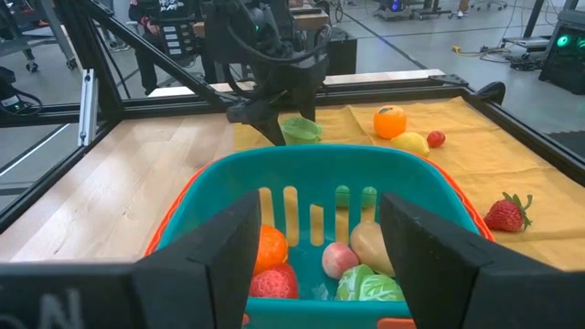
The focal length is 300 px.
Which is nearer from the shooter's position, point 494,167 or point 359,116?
point 494,167

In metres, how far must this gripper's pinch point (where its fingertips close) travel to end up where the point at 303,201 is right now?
0.19

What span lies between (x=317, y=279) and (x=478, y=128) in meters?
0.40

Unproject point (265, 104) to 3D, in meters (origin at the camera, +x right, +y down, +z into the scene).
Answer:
(-0.034, -0.077, 0.387)

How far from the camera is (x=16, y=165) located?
6.080ft

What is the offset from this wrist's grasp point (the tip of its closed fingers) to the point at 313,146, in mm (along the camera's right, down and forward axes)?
(11, -35, 175)

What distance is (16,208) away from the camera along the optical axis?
0.39 meters

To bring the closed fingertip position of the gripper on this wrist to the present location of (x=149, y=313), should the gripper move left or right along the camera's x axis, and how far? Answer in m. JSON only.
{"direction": "left", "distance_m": 0.030}

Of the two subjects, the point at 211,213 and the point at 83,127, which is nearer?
the point at 211,213

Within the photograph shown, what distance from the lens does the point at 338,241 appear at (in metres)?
0.30

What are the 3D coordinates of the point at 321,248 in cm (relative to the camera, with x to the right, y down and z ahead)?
(3.0, 8.5, 30.3)

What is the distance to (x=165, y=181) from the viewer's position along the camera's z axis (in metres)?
0.43

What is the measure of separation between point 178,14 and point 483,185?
1829mm

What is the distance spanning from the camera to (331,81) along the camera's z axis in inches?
27.49

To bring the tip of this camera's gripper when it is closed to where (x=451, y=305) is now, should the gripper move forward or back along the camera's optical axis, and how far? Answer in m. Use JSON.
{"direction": "back", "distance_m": 0.041}

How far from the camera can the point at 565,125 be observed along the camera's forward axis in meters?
2.12

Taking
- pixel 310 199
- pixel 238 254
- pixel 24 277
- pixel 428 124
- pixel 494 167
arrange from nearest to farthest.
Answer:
pixel 24 277
pixel 238 254
pixel 310 199
pixel 494 167
pixel 428 124

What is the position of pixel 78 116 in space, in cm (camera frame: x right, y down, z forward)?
(-43.0, -9.7, 59.7)

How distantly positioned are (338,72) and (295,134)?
2317mm

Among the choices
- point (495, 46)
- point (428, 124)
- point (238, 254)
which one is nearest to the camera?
point (238, 254)

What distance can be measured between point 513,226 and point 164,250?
35.5cm

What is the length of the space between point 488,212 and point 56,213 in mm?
525

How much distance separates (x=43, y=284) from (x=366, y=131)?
19.96 inches

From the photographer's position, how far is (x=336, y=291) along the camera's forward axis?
0.26 m

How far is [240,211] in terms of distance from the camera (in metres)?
0.09

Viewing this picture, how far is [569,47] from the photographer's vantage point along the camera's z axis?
2.57 metres

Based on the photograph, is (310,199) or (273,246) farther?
(310,199)
